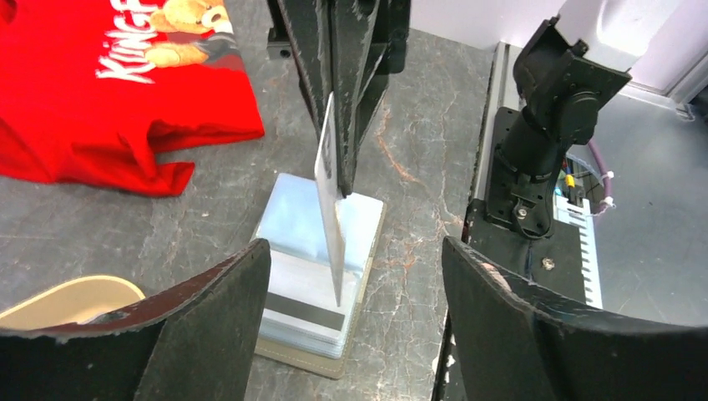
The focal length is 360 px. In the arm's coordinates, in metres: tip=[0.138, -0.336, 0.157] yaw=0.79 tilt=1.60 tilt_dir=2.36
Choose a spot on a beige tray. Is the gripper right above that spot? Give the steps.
Beige tray: at (89, 296)
Spot straight below the gripper: (332, 355)
Error right in the image: about -0.163 m
Error up in the image: about 0.025 m
Image right, in the arm's axes = (cos(yaw), sin(yaw)) = (cos(0.79), sin(0.79)) = (0.704, 0.710)
Image up, in the arm's axes = (-sin(yaw), cos(yaw)) = (-0.710, 0.704)
Move = error right * image right + error up * image up = -0.163 * (0.704, 0.710) + 0.025 * (-0.710, 0.704) = (-0.133, -0.098) m
Goal = tip + move = (0.138, -0.336) + (-0.133, -0.098) = (0.005, -0.434) m
Length of the move = sqrt((-0.133)^2 + (-0.098)^2) = 0.165 m
Lined up (within 0.02 m)? 0.165 >= 0.02, so no
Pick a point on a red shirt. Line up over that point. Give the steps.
Red shirt: at (99, 109)
Spot straight below the gripper: (332, 355)
Error right in the image: about -0.247 m
Error up in the image: about 0.228 m
Image right, in the arm's axes = (cos(yaw), sin(yaw)) = (cos(0.79), sin(0.79)) = (0.704, 0.710)
Image up, in the arm's axes = (-sin(yaw), cos(yaw)) = (-0.710, 0.704)
Move = error right * image right + error up * image up = -0.247 * (0.704, 0.710) + 0.228 * (-0.710, 0.704) = (-0.336, -0.015) m
Goal = tip + move = (0.138, -0.336) + (-0.336, -0.015) = (-0.198, -0.351) m
Length of the move = sqrt((-0.336)^2 + (-0.015)^2) = 0.336 m
Lined up before the move (within 0.02 m)? 0.336 >= 0.02, so no
